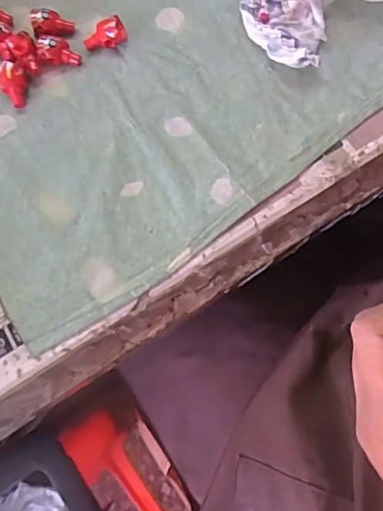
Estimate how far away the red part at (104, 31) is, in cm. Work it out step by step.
Edge pixels: (85, 46), (125, 26)
Real size ≈ 2.7 cm
Size in the image = √((125 − 85)² + (46 − 26)²) = 45 px
Focal length ≈ 510 px
Depth = focal length × real size ÷ size in the image = 510 × 2.7 ÷ 45 = 30.6 cm
